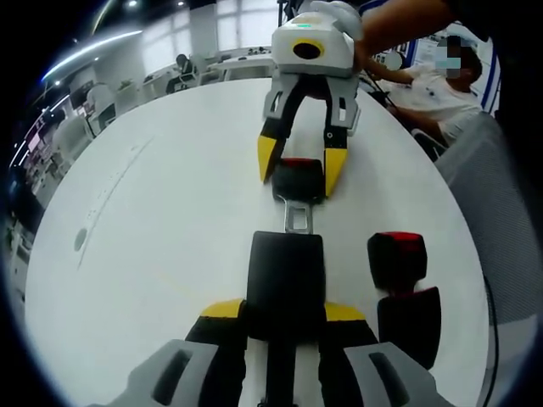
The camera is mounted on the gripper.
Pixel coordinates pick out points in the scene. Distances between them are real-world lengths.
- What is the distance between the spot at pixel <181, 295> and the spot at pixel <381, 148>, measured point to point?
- 0.33 m
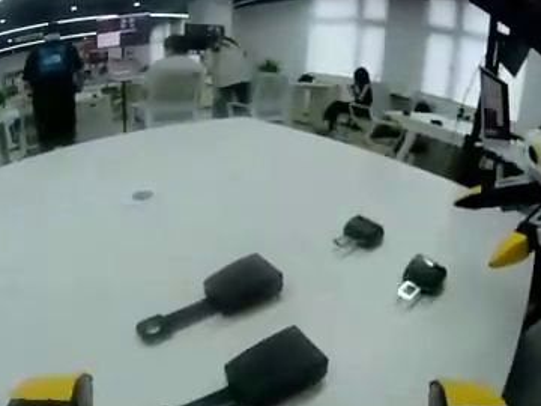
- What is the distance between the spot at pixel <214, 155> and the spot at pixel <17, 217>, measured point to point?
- 0.48 m
